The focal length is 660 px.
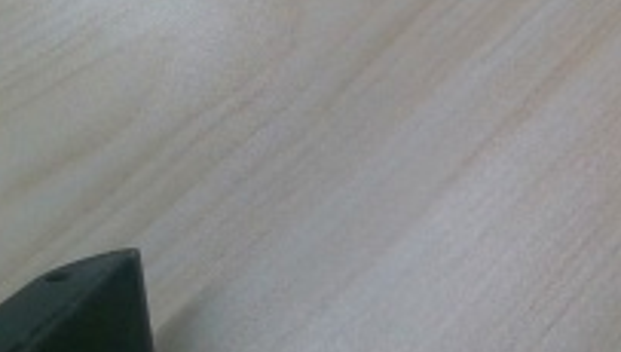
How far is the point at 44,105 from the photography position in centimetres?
12.8

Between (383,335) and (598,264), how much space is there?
0.04 metres

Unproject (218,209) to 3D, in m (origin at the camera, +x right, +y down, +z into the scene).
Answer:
(-0.015, 0.006, 0.112)

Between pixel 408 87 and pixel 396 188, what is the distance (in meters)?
0.02

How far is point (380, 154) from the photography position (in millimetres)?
114

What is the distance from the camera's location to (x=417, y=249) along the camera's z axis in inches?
4.08

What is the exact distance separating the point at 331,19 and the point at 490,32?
31 mm

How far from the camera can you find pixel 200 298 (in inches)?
4.08

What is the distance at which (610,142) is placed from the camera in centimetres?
11.0

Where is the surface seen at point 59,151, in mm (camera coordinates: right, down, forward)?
(-43, -4, 122)

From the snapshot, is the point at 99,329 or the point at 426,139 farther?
the point at 426,139

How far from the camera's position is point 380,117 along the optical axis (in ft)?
0.39

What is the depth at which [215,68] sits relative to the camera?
12.9 cm

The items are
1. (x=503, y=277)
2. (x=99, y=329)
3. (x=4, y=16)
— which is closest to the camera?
(x=99, y=329)

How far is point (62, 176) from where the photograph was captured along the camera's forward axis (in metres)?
0.12

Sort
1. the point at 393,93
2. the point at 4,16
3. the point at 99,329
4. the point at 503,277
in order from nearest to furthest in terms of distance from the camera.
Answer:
the point at 99,329 < the point at 503,277 < the point at 393,93 < the point at 4,16

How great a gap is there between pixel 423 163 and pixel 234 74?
40mm

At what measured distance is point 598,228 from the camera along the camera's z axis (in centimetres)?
10.2

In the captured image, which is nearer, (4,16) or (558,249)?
(558,249)

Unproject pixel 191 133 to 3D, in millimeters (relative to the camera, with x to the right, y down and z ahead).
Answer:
(-20, -7, 121)

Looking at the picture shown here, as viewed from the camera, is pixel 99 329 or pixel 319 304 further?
pixel 319 304

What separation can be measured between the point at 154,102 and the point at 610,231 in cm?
8.3

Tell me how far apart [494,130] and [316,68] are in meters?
0.04
